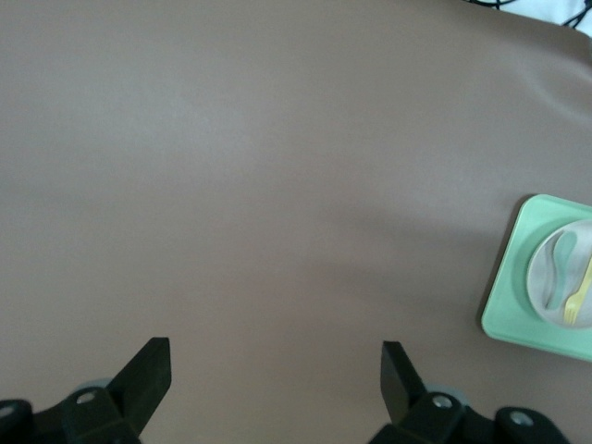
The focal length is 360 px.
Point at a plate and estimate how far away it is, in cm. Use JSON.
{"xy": [541, 279], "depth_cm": 62.2}
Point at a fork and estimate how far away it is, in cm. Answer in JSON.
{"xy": [574, 302], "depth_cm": 62.9}
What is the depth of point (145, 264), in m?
0.61
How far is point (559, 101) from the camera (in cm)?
59.4
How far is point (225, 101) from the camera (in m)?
0.57
